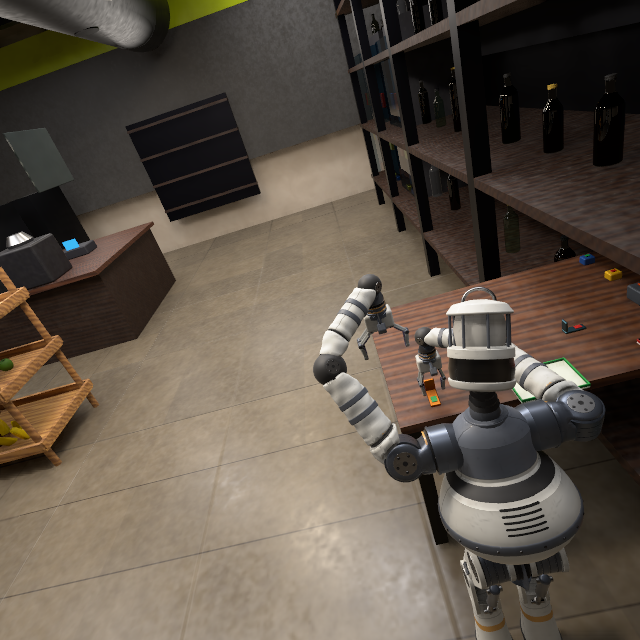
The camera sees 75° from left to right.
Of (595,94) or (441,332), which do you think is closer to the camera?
(441,332)

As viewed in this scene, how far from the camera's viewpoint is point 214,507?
2.475 metres

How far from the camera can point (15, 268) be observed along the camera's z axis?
4.461m

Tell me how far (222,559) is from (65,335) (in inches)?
154.07

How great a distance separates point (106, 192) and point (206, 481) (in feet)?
22.230

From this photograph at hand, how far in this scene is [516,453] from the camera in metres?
0.961

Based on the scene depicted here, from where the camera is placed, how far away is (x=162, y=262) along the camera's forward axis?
20.635ft

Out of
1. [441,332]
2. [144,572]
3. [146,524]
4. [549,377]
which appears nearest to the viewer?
[549,377]

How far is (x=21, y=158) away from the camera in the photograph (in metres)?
5.282

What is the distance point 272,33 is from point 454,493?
7524 millimetres

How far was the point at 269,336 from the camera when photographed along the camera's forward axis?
4.106 metres

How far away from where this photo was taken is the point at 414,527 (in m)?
2.016

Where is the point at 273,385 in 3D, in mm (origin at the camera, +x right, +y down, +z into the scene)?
(-377, 531, 3372)

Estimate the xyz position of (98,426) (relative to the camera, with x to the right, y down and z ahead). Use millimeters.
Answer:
(-1920, 923, 3602)

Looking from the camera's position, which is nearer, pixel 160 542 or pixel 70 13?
pixel 160 542

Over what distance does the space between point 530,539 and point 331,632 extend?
4.031 feet

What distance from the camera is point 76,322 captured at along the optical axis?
16.016 ft

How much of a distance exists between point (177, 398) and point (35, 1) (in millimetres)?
3385

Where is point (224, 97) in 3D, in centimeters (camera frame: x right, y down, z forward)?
(-157.9, -368.0, 687.2)

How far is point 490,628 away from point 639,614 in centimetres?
58.5

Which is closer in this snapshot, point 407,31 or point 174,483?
point 174,483

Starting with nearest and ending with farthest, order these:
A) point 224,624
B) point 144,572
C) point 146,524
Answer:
point 224,624 → point 144,572 → point 146,524

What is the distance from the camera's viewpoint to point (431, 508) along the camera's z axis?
178.9cm
